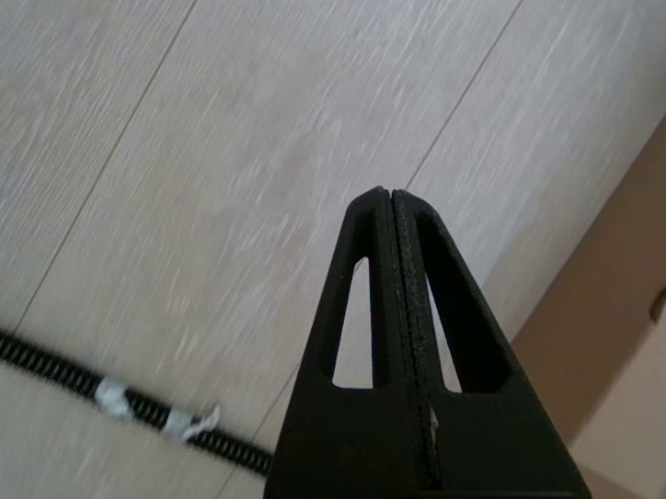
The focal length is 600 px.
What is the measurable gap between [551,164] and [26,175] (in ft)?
1.33

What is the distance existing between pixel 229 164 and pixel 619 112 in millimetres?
312

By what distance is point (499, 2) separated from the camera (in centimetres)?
44.5

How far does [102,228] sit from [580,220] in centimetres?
38.2

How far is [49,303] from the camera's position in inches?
18.36

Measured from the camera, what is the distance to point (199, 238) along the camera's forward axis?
465mm

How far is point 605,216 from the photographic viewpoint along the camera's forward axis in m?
0.48

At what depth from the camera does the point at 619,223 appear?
0.46m

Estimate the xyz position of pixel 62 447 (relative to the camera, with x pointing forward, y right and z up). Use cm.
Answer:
(49.1, -22.2, -16.2)

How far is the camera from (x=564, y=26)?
1.488ft

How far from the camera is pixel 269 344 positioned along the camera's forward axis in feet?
1.60

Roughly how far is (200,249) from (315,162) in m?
0.11

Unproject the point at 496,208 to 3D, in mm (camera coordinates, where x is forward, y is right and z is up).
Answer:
(479, 132, 34)

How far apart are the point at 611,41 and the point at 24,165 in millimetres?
459

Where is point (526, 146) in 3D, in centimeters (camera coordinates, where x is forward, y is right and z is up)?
(47.1, 15.4, 8.2)

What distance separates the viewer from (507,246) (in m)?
0.49

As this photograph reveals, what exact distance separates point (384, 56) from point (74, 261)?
0.932 ft

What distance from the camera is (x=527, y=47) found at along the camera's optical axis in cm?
45.4
